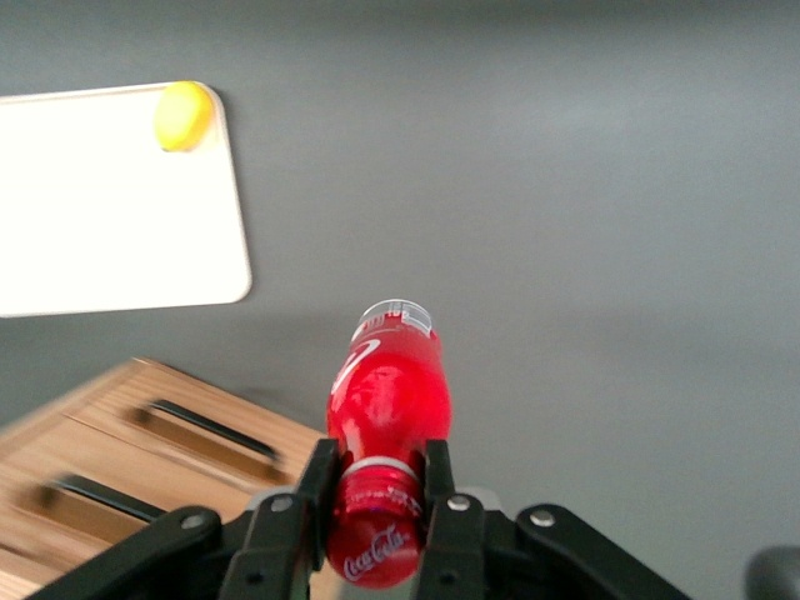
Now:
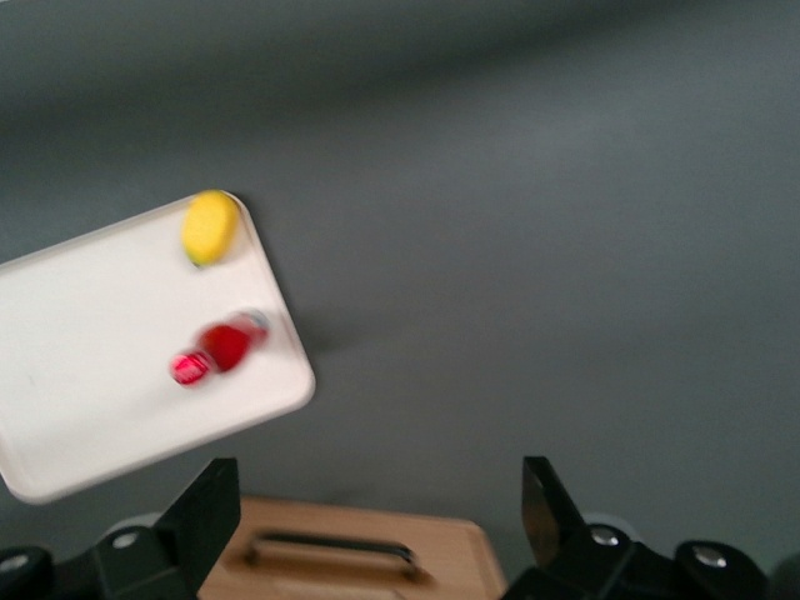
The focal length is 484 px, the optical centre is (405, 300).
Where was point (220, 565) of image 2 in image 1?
[117, 416]
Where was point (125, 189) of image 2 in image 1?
[116, 57]
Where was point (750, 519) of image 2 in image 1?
[617, 529]
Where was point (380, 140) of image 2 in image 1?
[366, 73]
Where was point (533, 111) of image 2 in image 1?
[527, 84]
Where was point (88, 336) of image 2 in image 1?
[60, 187]
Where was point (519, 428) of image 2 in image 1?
hidden
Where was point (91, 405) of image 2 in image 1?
[54, 249]
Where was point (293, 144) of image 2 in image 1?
[281, 54]
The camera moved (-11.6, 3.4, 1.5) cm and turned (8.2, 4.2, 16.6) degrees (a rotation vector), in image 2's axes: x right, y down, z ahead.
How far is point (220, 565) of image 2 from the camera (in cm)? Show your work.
Same point in image 1: (117, 416)
Lens distortion: small
Without the rotation = (117, 416) rotated by (-8.2, -4.2, -16.6) degrees = (109, 592)
Parallax in x = 109 − 220 = -111 px
Pixels from centre = 109 − 405 = -296 px
Depth = (focal length × move right − pixels from centre × move ahead) ÷ parallax = (484 × (-11.6) − (-296) × 1.5) ÷ (-111) = (-5614.4 − (-444)) ÷ (-111) = -5170.4 ÷ (-111) = 46.6 cm
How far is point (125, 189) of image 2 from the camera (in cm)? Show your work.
Same point in image 1: (116, 57)
Lens distortion: small
Without the rotation = (116, 57) rotated by (-8.2, -4.2, -16.6) degrees = (32, 223)
Parallax in x = 32 − 125 = -93 px
Pixels from centre = 32 − 405 = -373 px
Depth = (focal length × move right − pixels from centre × move ahead) ÷ parallax = (484 × (-11.6) − (-373) × 1.5) ÷ (-93) = (-5614.4 − (-559.5)) ÷ (-93) = -5054.9 ÷ (-93) = 54.4 cm
